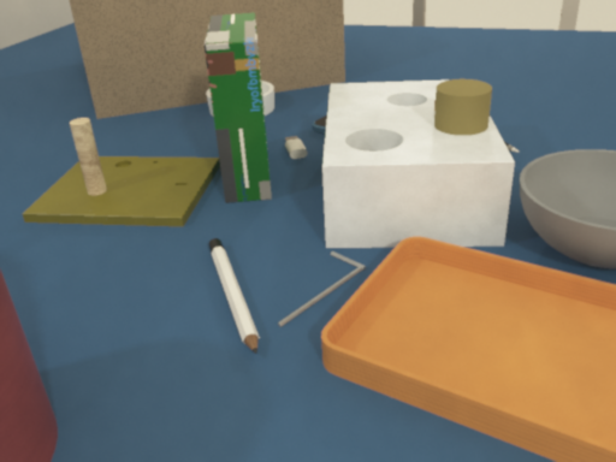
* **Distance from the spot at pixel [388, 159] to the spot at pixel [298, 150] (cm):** 17 cm
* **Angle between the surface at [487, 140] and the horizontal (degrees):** 0°
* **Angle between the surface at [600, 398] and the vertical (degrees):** 90°
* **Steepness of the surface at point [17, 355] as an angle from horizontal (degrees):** 90°
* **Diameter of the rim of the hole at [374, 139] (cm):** 4 cm
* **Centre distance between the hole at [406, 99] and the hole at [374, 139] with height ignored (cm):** 9 cm
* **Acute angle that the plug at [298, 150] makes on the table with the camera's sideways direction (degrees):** 78°
